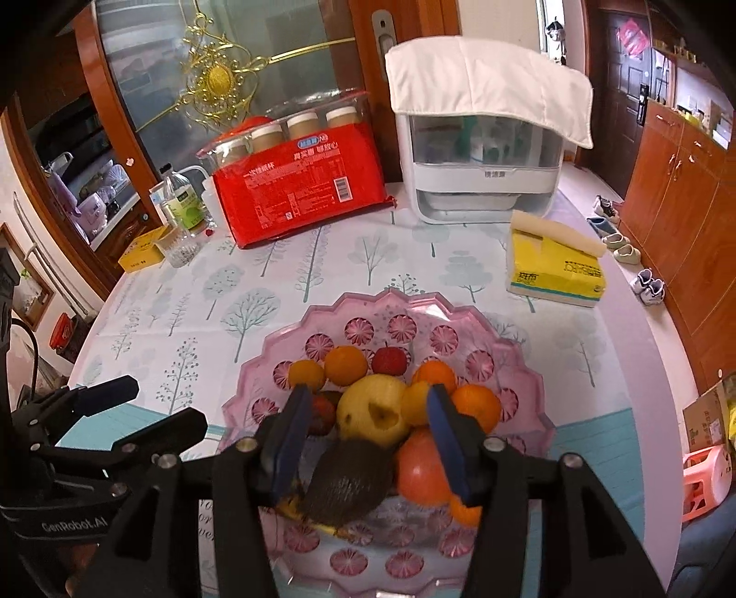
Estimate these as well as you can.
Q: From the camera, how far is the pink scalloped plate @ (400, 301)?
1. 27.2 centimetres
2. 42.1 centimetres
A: 1. 27.2 centimetres
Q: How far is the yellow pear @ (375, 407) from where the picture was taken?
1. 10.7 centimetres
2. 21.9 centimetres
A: 2. 21.9 centimetres
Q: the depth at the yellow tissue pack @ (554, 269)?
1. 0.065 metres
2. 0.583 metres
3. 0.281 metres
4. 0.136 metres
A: 3. 0.281 metres
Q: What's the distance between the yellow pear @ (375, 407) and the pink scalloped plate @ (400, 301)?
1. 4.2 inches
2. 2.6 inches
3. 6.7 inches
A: 1. 4.2 inches
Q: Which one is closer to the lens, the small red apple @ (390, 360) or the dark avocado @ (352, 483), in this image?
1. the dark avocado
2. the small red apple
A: 1. the dark avocado
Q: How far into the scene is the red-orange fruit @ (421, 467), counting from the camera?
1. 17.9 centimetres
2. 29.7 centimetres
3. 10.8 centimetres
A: 1. 17.9 centimetres
